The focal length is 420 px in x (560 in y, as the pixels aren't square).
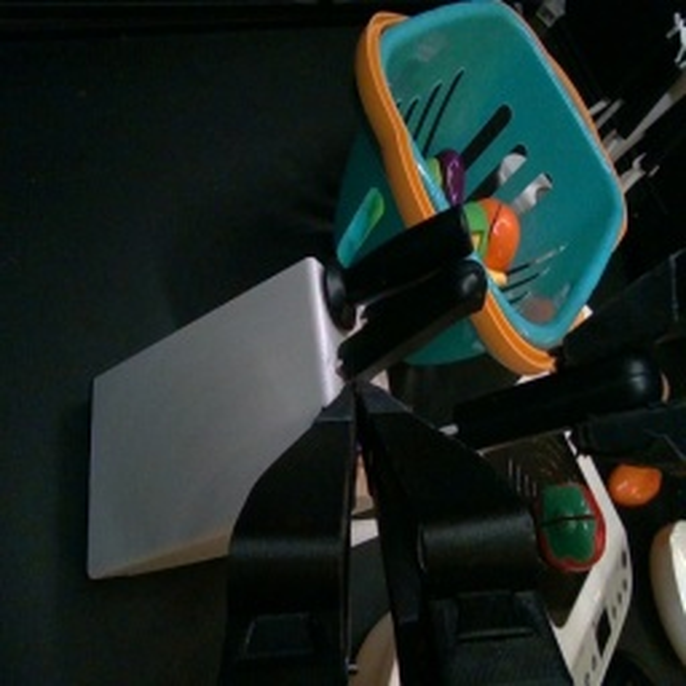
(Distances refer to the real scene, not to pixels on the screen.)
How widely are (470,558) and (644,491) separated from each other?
19.71 inches

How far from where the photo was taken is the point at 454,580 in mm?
70

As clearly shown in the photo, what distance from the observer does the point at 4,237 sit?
25.4cm

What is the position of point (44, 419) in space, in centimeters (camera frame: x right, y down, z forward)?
(-17.0, 3.1, 23.6)

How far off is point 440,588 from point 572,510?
284 mm

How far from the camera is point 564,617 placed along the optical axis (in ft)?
1.03

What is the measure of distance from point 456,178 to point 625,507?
337 mm

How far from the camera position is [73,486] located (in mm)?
234

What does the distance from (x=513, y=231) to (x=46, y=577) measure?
45.2 centimetres

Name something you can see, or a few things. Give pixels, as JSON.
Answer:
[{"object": "cleaver", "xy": [215, 432]}]

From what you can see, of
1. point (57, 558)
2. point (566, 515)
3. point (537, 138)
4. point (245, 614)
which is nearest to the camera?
point (245, 614)

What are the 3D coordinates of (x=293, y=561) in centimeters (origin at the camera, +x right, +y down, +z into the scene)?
(-0.8, 2.7, 7.0)

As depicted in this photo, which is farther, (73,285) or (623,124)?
(623,124)

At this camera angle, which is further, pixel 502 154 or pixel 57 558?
pixel 502 154

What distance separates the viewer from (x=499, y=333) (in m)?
0.24

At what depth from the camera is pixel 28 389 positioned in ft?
0.78

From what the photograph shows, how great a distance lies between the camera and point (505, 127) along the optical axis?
491 mm

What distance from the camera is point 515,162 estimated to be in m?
0.50
